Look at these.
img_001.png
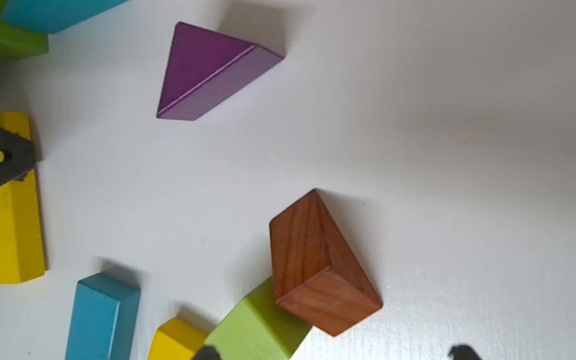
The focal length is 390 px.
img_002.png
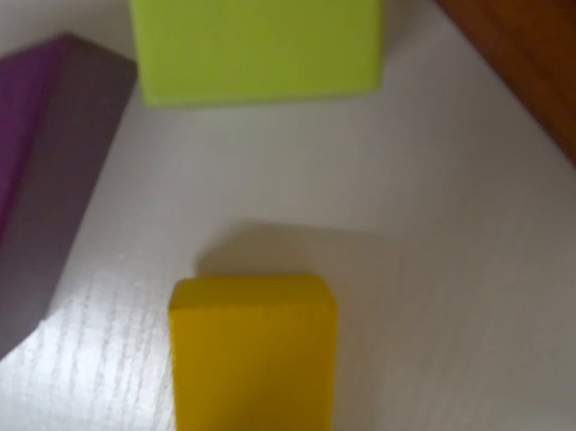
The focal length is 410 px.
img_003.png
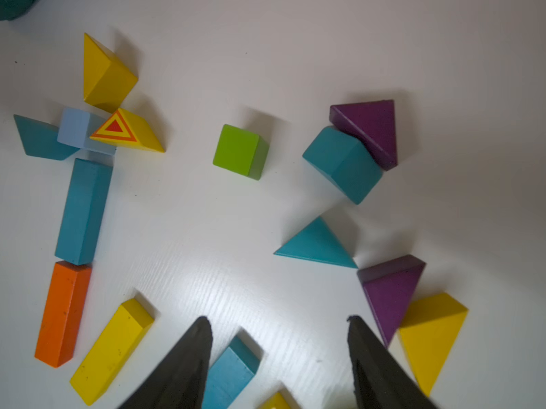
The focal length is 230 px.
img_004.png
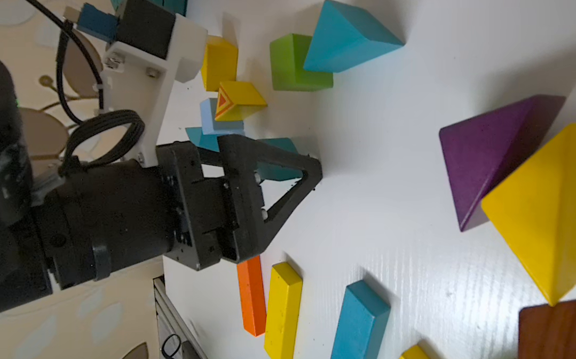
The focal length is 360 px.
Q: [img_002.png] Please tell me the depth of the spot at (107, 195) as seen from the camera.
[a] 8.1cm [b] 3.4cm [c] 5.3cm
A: [a]
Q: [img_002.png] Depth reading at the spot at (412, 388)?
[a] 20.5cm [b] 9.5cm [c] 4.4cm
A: [b]
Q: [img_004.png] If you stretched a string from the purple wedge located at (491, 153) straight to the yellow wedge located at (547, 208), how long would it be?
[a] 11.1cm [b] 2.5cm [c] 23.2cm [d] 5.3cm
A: [b]
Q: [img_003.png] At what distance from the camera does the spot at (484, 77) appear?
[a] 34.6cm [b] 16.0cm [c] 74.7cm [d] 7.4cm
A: [b]
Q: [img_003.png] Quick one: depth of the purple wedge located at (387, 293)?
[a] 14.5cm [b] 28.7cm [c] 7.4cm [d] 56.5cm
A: [a]
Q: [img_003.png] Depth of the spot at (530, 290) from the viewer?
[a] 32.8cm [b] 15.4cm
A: [b]
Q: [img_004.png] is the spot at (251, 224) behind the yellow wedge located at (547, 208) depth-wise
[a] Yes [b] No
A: [a]
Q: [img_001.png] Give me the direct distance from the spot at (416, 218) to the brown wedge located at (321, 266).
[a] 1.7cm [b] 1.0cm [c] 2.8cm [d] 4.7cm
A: [d]
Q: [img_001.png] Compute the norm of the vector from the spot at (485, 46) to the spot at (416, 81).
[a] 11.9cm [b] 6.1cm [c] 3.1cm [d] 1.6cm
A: [c]
